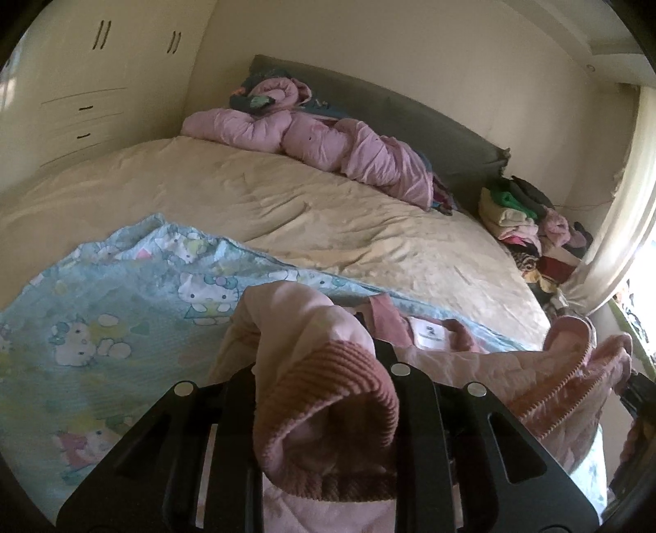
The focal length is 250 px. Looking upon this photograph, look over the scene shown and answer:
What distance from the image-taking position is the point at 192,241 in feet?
1.412

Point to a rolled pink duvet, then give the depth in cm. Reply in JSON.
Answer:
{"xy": [320, 140], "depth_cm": 112.4}

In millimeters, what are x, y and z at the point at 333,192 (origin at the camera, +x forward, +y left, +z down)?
(945, -22, -264)

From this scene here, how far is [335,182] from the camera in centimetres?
106.7

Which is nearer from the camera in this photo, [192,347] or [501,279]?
[192,347]

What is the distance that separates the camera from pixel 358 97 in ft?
5.107

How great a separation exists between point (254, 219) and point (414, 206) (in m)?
0.887

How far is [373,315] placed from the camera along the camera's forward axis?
35.4 centimetres

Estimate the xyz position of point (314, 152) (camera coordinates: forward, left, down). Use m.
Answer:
(1.144, 0.064, -0.528)

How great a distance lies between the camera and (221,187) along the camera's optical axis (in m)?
0.704

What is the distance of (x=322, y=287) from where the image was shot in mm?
438

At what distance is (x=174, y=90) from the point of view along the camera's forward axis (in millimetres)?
1654

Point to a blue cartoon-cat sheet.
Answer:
(103, 328)

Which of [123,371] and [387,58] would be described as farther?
[387,58]

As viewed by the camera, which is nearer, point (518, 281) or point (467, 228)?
point (518, 281)

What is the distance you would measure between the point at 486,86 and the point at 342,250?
212.3 centimetres

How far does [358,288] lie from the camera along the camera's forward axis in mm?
469

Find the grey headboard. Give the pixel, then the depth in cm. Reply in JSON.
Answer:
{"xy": [410, 111], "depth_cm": 156.1}

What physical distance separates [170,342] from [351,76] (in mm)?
2064

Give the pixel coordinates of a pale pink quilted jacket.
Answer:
(472,365)

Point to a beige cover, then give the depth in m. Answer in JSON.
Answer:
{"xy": [287, 197], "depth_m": 0.768}

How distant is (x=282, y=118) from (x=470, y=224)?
49.66 inches
